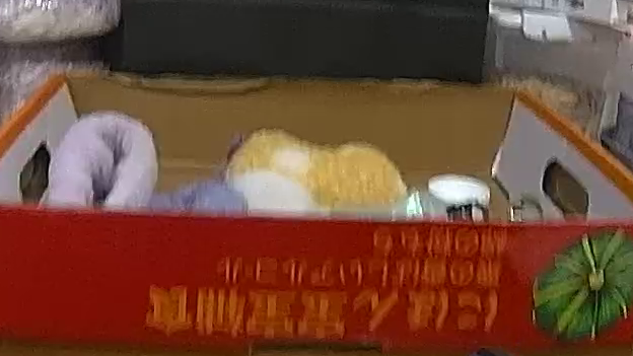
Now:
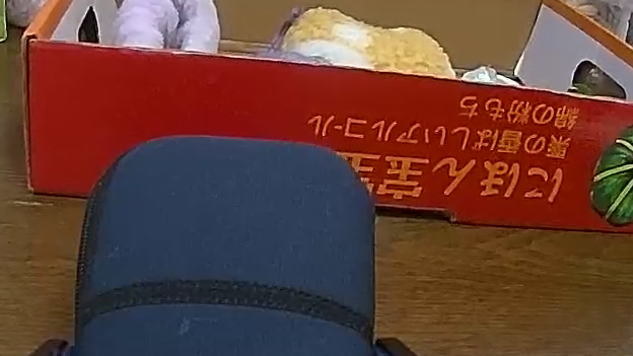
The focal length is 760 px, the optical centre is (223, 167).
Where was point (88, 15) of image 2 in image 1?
[38, 152]
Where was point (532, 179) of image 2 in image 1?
[463, 308]
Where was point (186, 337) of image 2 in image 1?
out of view
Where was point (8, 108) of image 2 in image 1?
out of view
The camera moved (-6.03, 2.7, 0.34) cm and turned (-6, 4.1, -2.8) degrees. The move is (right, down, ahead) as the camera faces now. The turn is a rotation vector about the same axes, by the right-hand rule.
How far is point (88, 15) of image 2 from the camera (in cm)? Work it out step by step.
In image 1: (38, 152)
Lens distortion: small
With the camera's turn undone = (38, 152) rotated by (6, -4.1, 2.8) degrees = (-20, 60)
Shift in x = -20 − 88 = -108 px
Pixels from centre = -20 − 223 = -243 px
Depth = (focal length × move right − pixels from centre × move ahead) / shift = (760 × (-6.03) − (-243) × 0.34) / (-108) = (-4582.8 − (-82.62)) / (-108) = -4500.18 / (-108) = 41.7 cm
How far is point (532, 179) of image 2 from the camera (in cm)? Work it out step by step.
In image 1: (463, 308)
Lens distortion: too large to triangulate
Depth by eye ≈ 32.5 cm
